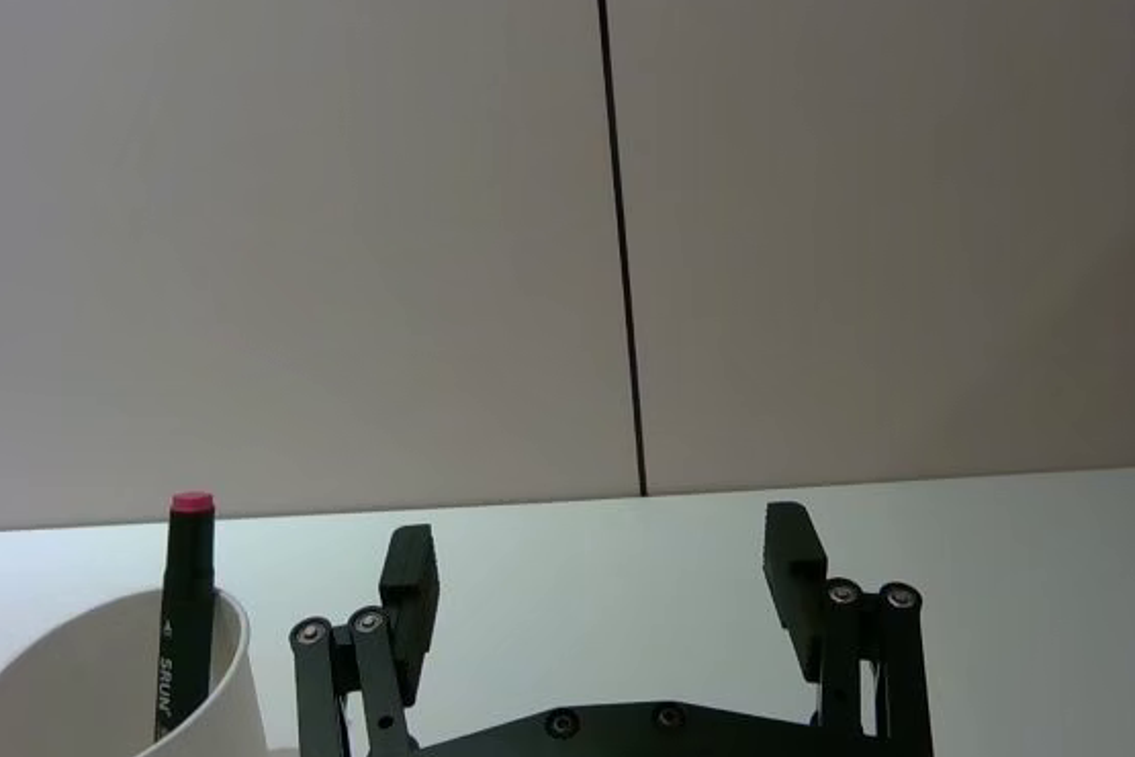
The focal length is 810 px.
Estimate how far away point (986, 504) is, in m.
0.476
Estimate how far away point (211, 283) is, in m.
0.473
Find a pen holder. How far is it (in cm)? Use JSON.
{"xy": [64, 719], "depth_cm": 29.3}
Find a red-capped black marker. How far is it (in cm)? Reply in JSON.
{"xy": [187, 582], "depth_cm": 29.1}
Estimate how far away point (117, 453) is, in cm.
52.4
